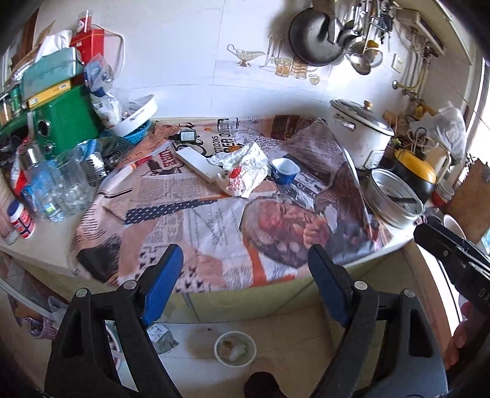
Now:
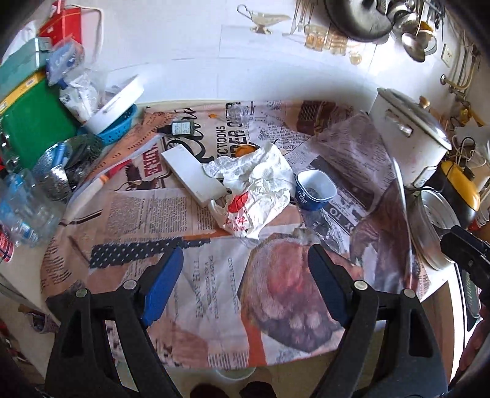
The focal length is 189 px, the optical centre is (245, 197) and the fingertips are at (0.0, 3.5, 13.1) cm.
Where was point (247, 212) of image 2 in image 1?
[241, 177]
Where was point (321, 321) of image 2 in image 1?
[300, 248]
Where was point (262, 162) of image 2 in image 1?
[248, 154]
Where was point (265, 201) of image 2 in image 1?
[252, 171]
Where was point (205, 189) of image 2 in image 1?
[212, 171]
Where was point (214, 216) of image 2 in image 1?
[219, 184]
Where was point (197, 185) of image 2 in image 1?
[205, 169]
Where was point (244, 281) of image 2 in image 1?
[243, 221]
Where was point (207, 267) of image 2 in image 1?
[217, 214]
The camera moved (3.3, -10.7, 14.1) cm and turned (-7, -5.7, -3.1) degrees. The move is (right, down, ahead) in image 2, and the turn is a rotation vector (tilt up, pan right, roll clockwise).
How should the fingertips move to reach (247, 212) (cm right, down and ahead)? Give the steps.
Same point in image 1: (241, 177)
Lens distortion: small
With the camera's turn undone = (241, 177) rotated by (7, 5.7, 3.1) degrees = (262, 153)
Parallax in y = 153 - 212 = -59 px
Pixels from centre = 153 - 197 = -44 px
Depth = (focal length * move down - pixels from centre * move ahead) / parallax = (189 * (-10.7) - (-44) * 14.1) / (-59) = (-2022.3 - (-620.4)) / (-59) = -1401.9 / (-59) = 23.8 cm
Right of the camera = (x - centre x) * depth / focal length = (247 - 245) * 23.8 / 189 = 0.3 cm
Down from the camera = (y - centre y) * depth / focal length = (212 - 197) * 23.8 / 189 = 1.9 cm
From the fingertips = (right, down, depth) - fingertips = (0.3, 1.9, 23.8) - (0.0, 3.5, 13.1) = (0.3, -1.6, 10.7) cm
Would closing now pinch that exact spot? no
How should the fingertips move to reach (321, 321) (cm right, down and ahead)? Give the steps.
Same point in image 1: (300, 248)
Lens distortion: too large to triangulate
Estimated depth: about 19.9 cm
Right of the camera: about 10.4 cm
Down from the camera: about 16.9 cm
From the fingertips = (right, down, depth) - fingertips = (10.4, 16.9, 19.9) - (0.0, 3.5, 13.1) = (10.4, 13.4, 6.8) cm
Would closing now pinch that exact spot? no
